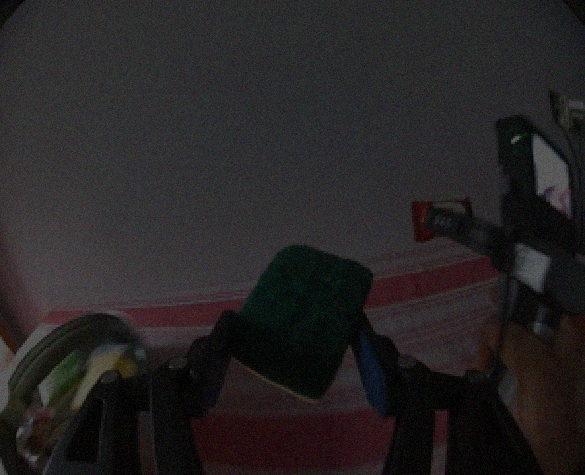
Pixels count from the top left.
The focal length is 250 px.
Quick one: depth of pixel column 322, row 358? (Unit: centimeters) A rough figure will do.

9 centimeters

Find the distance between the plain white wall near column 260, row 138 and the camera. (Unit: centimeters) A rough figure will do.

30 centimeters

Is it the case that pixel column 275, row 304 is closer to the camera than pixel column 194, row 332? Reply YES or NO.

YES

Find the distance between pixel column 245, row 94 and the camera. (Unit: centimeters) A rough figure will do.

28 centimeters

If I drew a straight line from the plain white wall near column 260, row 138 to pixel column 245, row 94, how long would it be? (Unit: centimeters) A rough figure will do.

6 centimeters

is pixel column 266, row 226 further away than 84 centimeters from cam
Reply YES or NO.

NO

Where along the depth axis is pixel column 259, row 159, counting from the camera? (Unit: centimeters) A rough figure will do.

32 centimeters

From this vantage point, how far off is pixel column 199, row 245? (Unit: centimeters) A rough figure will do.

37 centimeters

